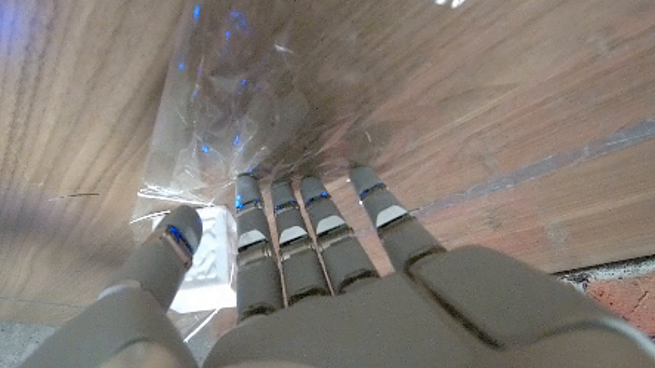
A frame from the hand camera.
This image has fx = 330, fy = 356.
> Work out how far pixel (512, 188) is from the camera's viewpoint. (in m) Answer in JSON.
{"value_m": 0.176}
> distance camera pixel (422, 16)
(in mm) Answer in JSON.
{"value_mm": 99}
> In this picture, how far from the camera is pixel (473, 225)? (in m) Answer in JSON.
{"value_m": 0.204}
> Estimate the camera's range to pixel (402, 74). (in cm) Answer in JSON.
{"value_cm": 11.3}
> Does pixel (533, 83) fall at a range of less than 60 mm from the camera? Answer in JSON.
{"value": false}
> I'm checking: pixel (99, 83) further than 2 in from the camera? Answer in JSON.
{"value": true}
